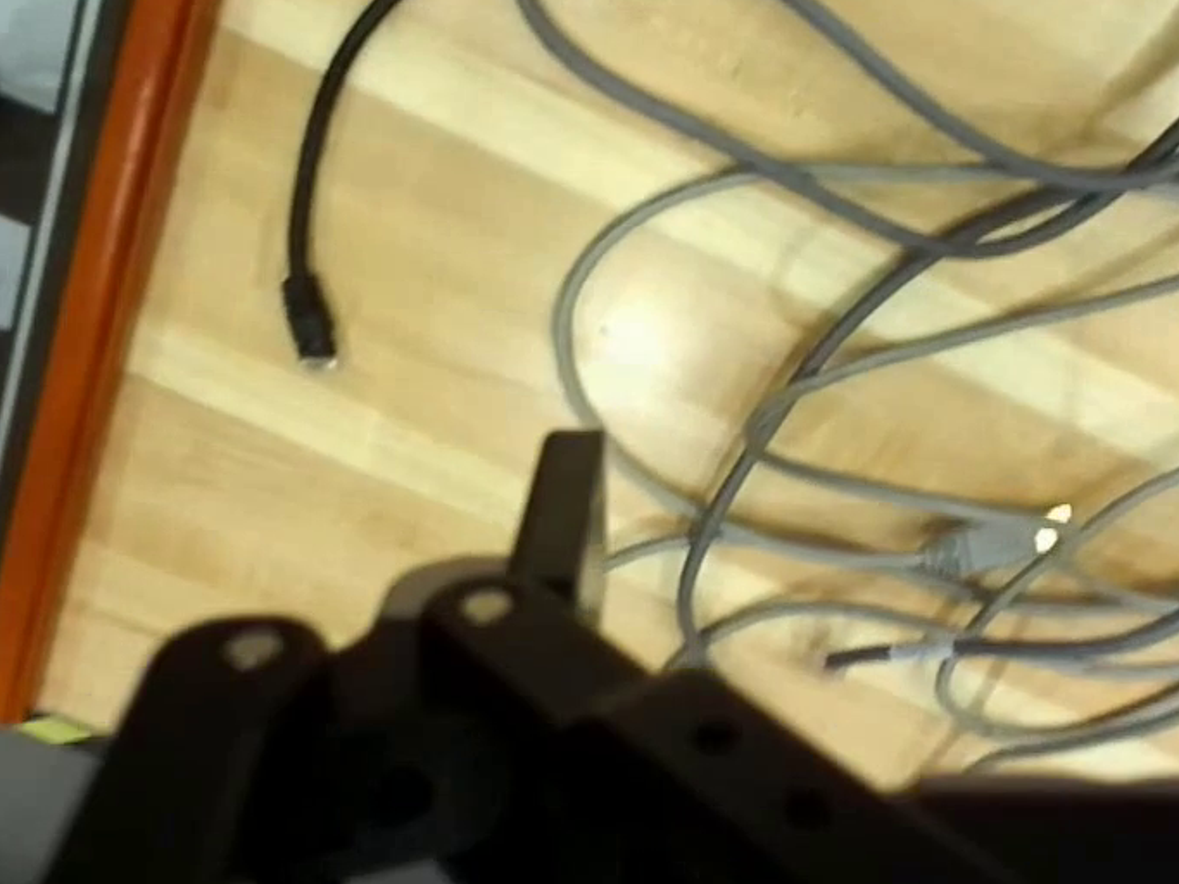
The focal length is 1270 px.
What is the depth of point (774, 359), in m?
0.412
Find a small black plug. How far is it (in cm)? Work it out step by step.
Location: (306, 320)
Opposite edges: (298, 271), (322, 367)
Size in pixels = √((322 − 298)² + (367 − 271)²) = 99 px
Real size ≈ 3.2 cm
Distance from the camera = focal length × real size ÷ size in pixels = 1270 × 3.2 ÷ 99 = 41.1 cm
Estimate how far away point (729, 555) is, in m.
0.448
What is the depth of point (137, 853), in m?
0.083
